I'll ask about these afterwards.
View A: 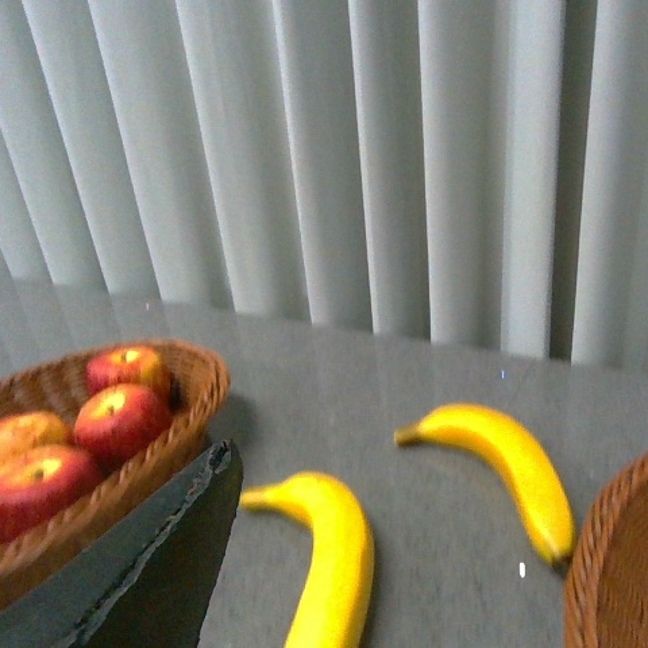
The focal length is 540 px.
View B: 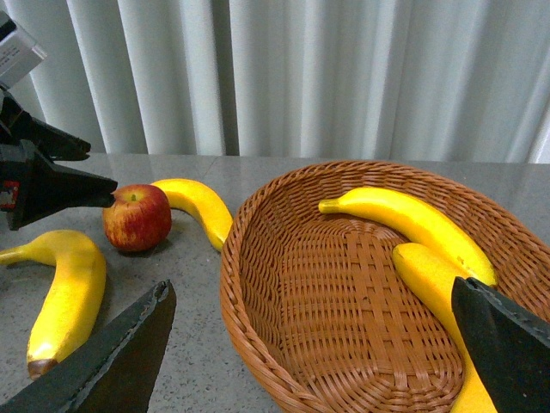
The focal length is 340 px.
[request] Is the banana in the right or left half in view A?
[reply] Right.
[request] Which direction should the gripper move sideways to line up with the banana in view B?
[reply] Left.
